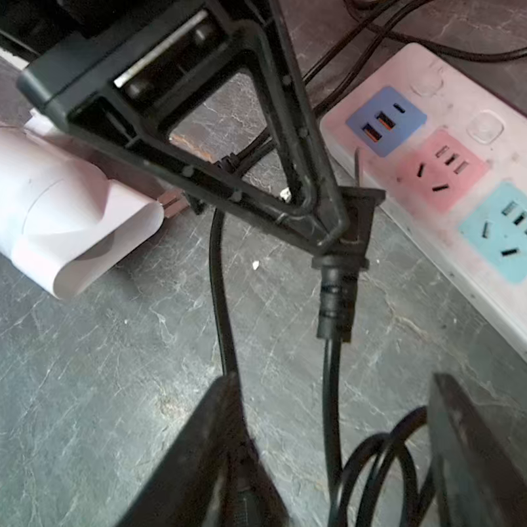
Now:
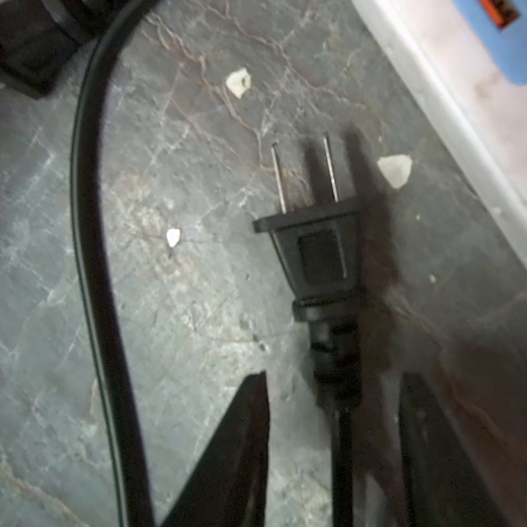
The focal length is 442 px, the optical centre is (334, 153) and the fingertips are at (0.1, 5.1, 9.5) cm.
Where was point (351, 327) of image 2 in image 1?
[353, 279]
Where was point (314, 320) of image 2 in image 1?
[328, 265]
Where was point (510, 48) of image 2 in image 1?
[379, 147]
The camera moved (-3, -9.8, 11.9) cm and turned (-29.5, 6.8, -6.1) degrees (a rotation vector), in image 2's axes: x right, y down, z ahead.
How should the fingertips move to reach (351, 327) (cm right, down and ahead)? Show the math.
Same point in image 1: (353, 279)
Lens distortion: small
Without the rotation = (353, 279) rotated by (29.5, -6.8, 6.1) degrees = (298, 45)
Disparity in y = 45 - 327 = -282 px
Pixels from centre = 45 - 153 = -108 px
Depth = (focal length * move down - pixels from centre * move ahead) / disparity = (442 * (-9.8) - (-108) * 11.9) / (-282) = (-4331.6 - (-1285.2)) / (-282) = -3046.4 / (-282) = 10.8 cm
Right of the camera: about 0.4 cm
Down from the camera: about 4.0 cm
From the fingertips = (right, down, depth) - fingertips = (0.4, 4.0, 10.8) - (0.1, 5.1, 9.5) = (0.3, -1.1, 1.3) cm
Between the fingers? no
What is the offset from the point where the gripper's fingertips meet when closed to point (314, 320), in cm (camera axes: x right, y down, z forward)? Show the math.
Same point in image 1: (328, 265)
Lens distortion: small
Without the rotation = (328, 265) rotated by (29.5, -6.8, 6.1) degrees = (274, 28)
Disparity in y = 28 - 320 = -292 px
Pixels from centre = 28 - 153 = -125 px
Depth = (focal length * move down - pixels from centre * move ahead) / disparity = (442 * (-9.8) - (-125) * 11.9) / (-292) = (-4331.6 - (-1487.5)) / (-292) = -2844.1 / (-292) = 9.7 cm
Right of the camera: about -0.4 cm
Down from the camera: about 3.4 cm
From the fingertips = (right, down, depth) - fingertips = (-0.4, 3.4, 9.7) - (0.1, 5.1, 9.5) = (-0.5, -1.7, 0.2) cm
Between the fingers? maybe
